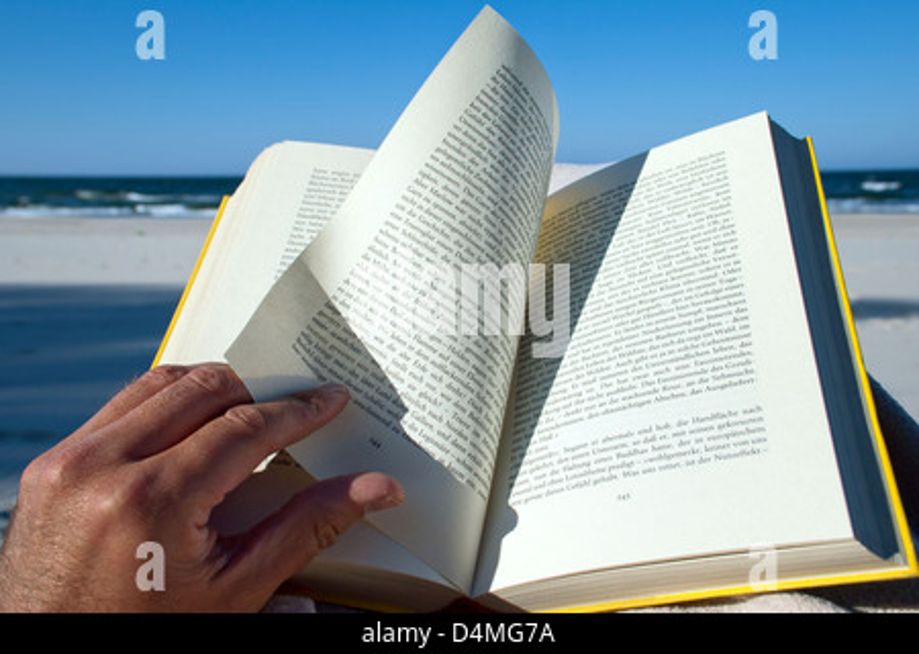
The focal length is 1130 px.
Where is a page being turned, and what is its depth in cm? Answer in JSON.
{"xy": [417, 295], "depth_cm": 44.1}
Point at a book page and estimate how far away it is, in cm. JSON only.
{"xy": [670, 377], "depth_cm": 43.5}
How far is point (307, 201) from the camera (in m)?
0.553
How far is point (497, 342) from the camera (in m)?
0.456
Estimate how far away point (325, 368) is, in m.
0.419
